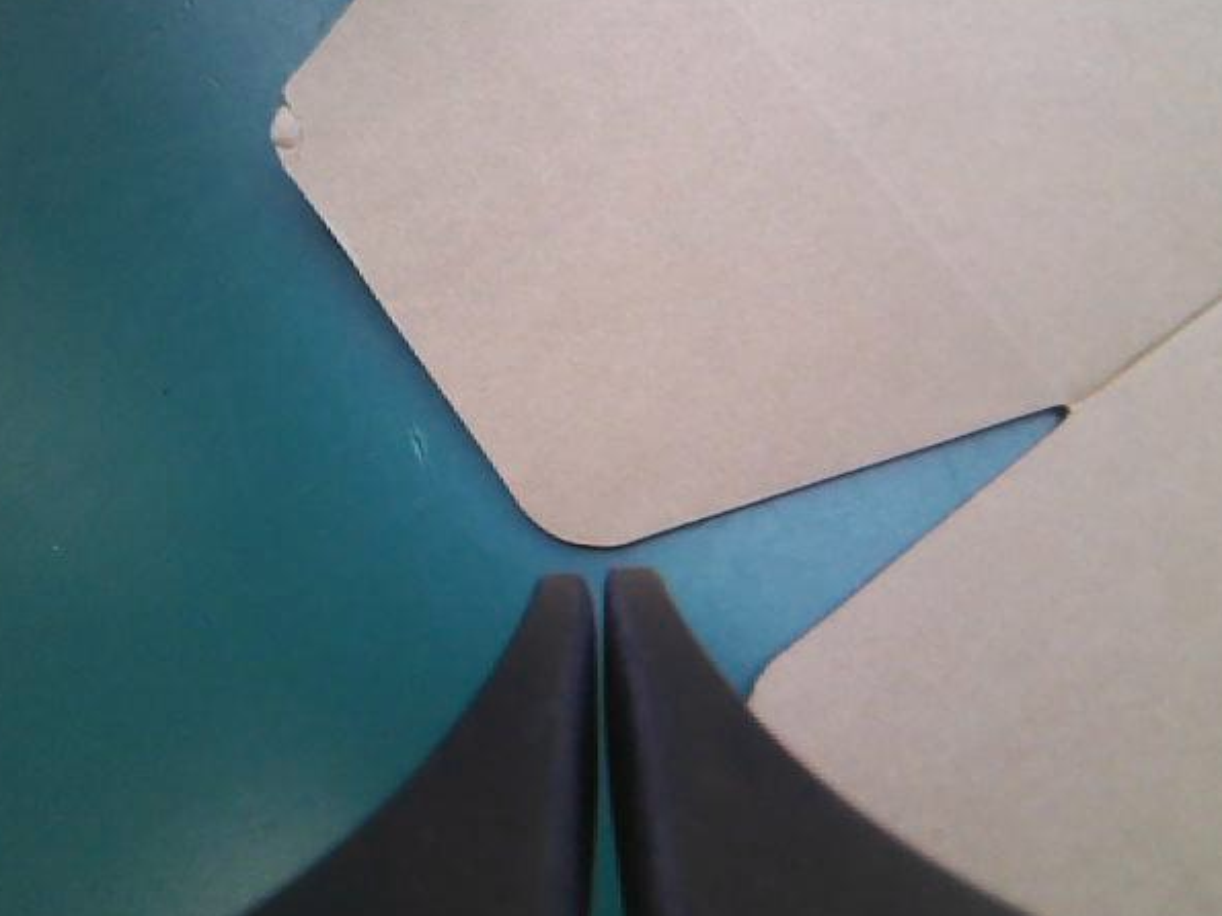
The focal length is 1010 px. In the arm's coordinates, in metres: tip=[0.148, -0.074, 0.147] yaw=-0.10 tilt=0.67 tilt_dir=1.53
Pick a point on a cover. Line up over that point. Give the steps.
Cover: at (625, 288)
Going straight down, the gripper lands at: (617, 665)
Offset right in the picture ≈ 0.004 m
Offset up in the picture ≈ 0.077 m
Picture right, in the arm's axes = (cos(yaw), sin(yaw)) = (cos(-0.10), sin(-0.10)) = (0.995, -0.100)
Picture up, in the arm's axes = (-sin(yaw), cos(yaw)) = (0.100, 0.995)
Move = offset right * picture right + offset up * picture up = 0.004 * (0.995, -0.100) + 0.077 * (0.100, 0.995) = (0.012, 0.076) m
New position = tip + move = (0.148, -0.074) + (0.012, 0.076) = (0.160, 0.002) m
Length of the move = sqrt(0.012^2 + 0.076^2) = 0.077 m
Lined up already (within 0.02 m)? 0.077 >= 0.02, so no
